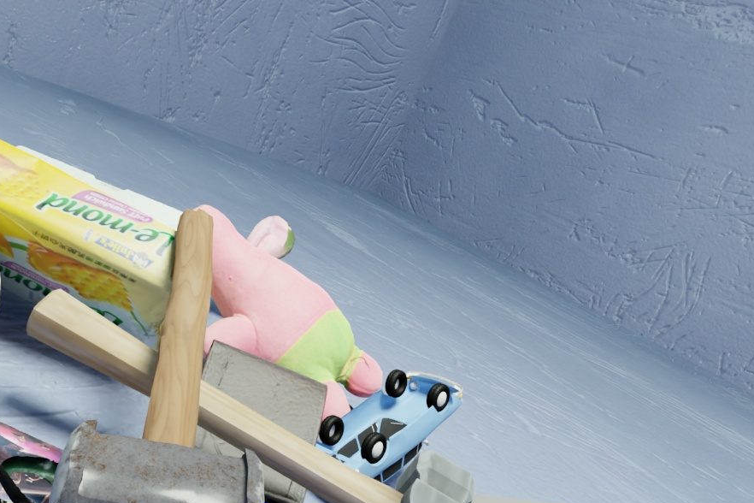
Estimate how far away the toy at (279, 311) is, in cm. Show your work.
Opposite edges: (200, 205), (338, 416)
Physical span ≈ 22.6 cm
Span in the image = √((338 - 200)² + (416 - 205)²) = 252 px
Focal length ≈ 780 px
Distance from the camera = focal length × physical span / span in the image = 780 × 22.6 / 252 = 70.0 cm
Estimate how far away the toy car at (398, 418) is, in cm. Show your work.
Opposite edges: (429, 374), (347, 465)
Physical span ≈ 9.9 cm
Span in the image = √((429 - 347)² + (465 - 374)²) = 122 px
Distance from the camera = focal length × physical span / span in the image = 780 × 9.9 / 122 = 63.3 cm
